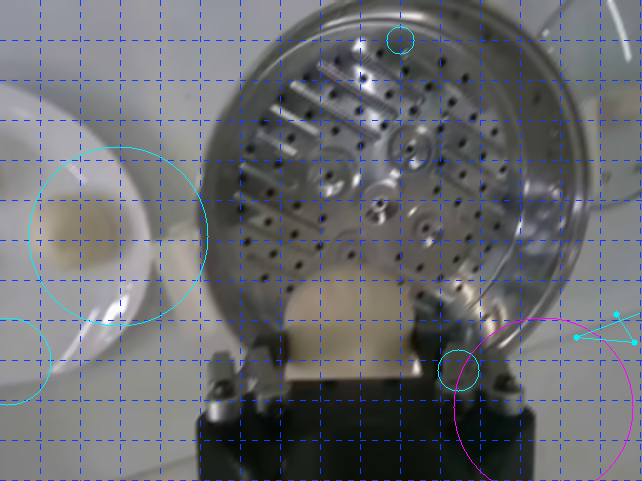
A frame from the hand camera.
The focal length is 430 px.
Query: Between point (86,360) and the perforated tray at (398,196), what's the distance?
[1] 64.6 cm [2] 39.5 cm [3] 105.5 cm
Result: 2
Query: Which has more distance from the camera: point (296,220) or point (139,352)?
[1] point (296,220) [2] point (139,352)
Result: 2
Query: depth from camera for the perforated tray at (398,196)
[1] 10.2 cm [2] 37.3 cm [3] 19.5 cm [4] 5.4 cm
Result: 2
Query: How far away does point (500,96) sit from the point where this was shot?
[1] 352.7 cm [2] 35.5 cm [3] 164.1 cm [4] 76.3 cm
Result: 2
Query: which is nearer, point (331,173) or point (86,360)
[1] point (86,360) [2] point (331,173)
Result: 2
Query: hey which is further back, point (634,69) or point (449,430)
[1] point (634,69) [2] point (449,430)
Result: 1
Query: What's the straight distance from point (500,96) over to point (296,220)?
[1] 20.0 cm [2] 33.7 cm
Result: 1
